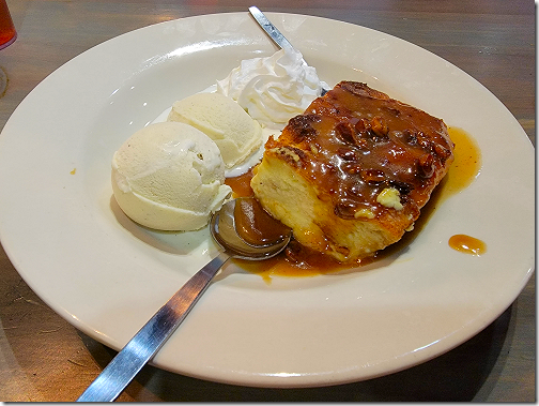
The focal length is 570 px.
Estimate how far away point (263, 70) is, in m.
0.37
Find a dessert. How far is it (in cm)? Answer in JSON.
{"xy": [352, 171], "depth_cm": 27.9}
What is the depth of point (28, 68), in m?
0.41
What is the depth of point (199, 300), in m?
0.24
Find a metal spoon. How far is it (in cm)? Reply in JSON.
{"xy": [275, 34], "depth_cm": 39.4}
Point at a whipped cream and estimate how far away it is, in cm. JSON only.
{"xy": [273, 87], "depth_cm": 36.8}
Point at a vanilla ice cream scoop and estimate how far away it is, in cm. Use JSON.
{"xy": [169, 177], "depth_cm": 29.0}
